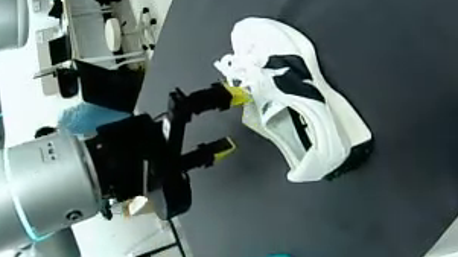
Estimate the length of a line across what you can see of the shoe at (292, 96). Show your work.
Physical span ≈ 12.5 cm
Endpoints: (249, 125), (322, 76)
Apparent span = √((322 − 249)² + (125 − 76)²) = 88 px
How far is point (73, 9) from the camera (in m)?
3.690
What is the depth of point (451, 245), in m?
0.198
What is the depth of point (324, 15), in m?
0.396
